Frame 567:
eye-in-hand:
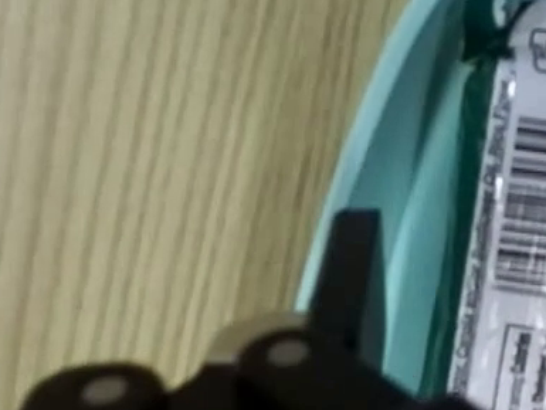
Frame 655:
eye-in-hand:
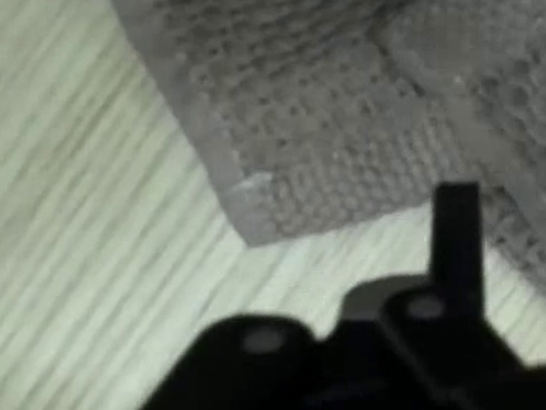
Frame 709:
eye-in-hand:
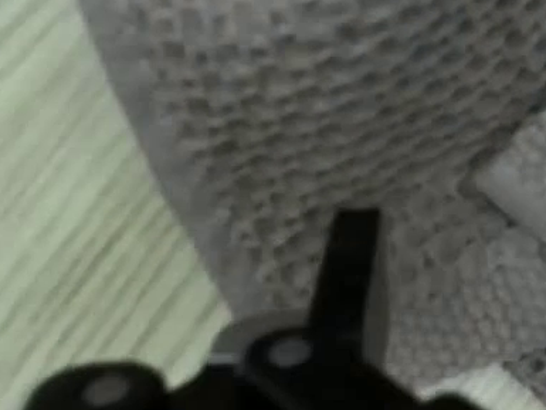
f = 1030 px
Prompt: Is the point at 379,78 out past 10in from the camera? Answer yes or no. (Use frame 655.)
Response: No.

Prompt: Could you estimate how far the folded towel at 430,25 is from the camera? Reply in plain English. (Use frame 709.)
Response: It's roughly 6.0in from the lens.

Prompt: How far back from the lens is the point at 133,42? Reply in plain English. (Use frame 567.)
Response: About 7.9in from the camera.

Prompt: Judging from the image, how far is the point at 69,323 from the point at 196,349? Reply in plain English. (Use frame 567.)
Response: ~1.0in

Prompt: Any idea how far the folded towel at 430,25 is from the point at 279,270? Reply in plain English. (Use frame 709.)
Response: I get 1.9in.

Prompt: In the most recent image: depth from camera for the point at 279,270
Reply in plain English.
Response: About 6.7in from the camera.

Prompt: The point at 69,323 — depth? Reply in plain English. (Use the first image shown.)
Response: Estimated at 8.7in.

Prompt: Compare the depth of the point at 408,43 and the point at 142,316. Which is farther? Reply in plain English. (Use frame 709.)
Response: The more distant is the point at 142,316.

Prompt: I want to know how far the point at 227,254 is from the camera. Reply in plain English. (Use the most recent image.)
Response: 6.6in from the camera.

